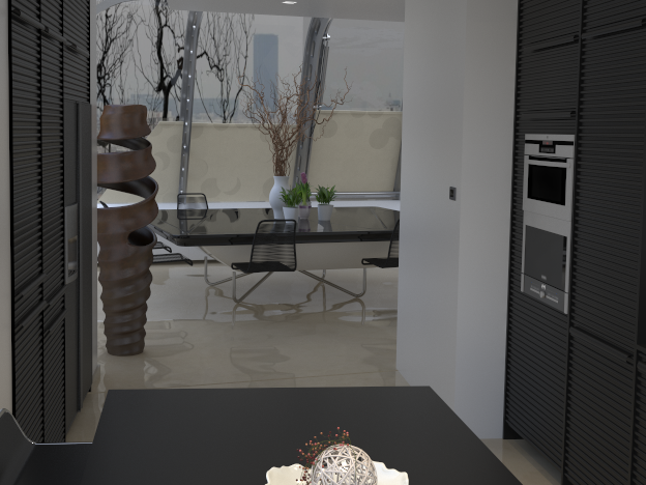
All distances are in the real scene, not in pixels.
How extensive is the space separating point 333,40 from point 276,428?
950cm

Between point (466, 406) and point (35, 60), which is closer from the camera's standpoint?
point (35, 60)

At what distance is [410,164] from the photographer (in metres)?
6.09

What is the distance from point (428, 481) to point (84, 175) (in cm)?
364

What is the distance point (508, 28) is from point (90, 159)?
2560mm

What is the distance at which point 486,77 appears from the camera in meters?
4.86

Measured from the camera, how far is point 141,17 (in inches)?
412

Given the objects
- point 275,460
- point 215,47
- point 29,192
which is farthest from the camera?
point 215,47

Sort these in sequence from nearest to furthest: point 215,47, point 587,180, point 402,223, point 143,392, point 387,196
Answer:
point 143,392, point 587,180, point 402,223, point 215,47, point 387,196

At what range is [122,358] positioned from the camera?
660cm

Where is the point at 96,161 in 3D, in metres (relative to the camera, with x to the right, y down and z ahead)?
(-1.50, -0.54, 5.99)

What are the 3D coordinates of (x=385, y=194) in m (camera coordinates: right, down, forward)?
(0.84, -0.65, 12.49)

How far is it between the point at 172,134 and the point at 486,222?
6.91 metres

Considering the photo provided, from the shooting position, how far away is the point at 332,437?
2433 millimetres

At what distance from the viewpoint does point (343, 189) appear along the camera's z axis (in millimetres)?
12335

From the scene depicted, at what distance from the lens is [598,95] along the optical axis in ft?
12.9

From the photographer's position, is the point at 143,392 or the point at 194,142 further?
the point at 194,142

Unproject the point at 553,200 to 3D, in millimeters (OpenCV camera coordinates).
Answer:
(1078, -199, 4388)

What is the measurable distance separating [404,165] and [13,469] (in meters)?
4.25

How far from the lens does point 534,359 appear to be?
15.3 ft

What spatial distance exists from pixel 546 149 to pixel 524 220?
45cm

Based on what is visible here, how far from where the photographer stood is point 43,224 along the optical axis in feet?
13.3

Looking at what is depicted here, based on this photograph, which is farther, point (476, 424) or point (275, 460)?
point (476, 424)
